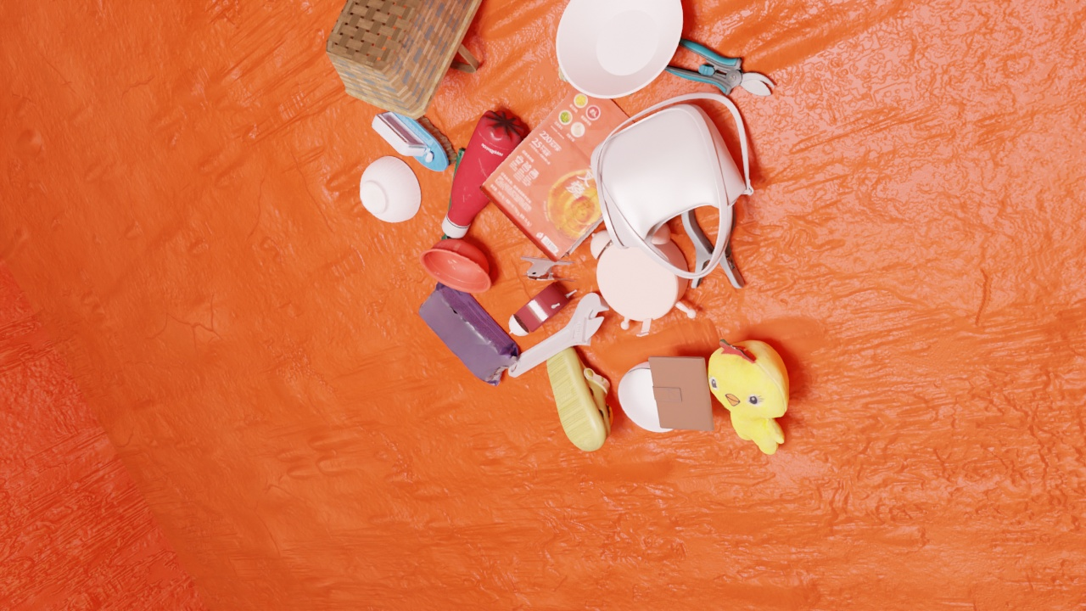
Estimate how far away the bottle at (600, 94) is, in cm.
107.7
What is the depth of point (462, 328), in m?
1.370
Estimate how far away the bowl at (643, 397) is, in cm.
122.5
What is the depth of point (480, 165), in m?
1.207
